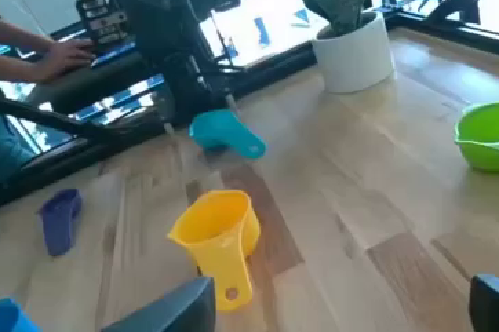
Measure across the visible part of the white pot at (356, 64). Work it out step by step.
Actual span ≈ 9.2 cm
Edges: (320, 66), (388, 43)
Span in the image = sqrt((388 - 320)^2 + (66 - 43)^2) = 72 px
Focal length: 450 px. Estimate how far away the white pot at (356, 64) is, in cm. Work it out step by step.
Depth = focal length * actual span / span in the image = 450 * 9.2 / 72 = 57.5 cm
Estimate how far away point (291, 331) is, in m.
0.306
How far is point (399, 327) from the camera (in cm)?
27.9
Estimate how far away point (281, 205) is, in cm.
43.3
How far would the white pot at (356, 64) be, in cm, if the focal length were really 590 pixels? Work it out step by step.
Depth = focal length * actual span / span in the image = 590 * 9.2 / 72 = 75.4 cm
